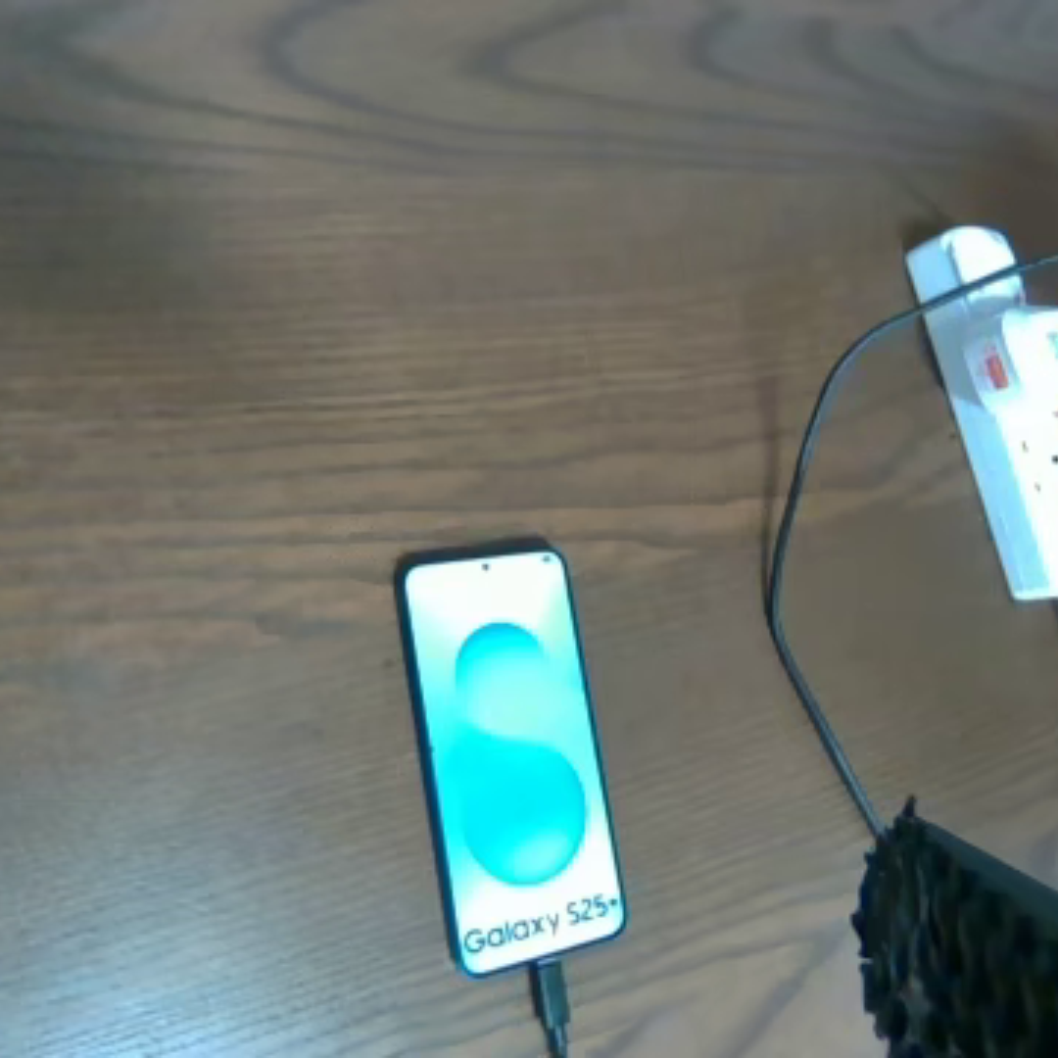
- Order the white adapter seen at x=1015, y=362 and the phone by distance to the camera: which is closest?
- the phone
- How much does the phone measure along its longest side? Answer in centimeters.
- roughly 15.9cm
